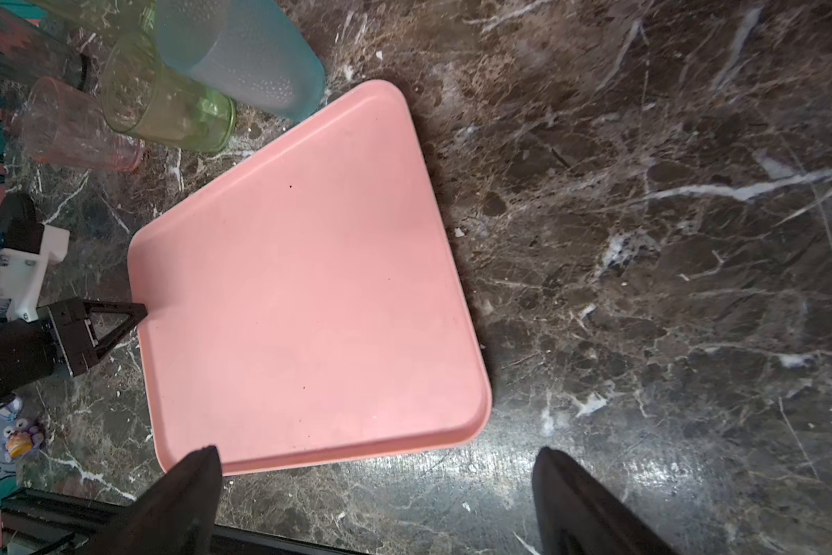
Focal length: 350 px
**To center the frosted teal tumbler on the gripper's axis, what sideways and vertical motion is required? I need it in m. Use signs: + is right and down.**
(-0.090, -0.108)

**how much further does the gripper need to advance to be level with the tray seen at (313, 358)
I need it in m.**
0.185

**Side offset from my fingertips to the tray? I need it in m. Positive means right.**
-0.050

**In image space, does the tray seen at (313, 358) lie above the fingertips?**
yes

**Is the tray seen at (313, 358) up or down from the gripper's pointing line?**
down

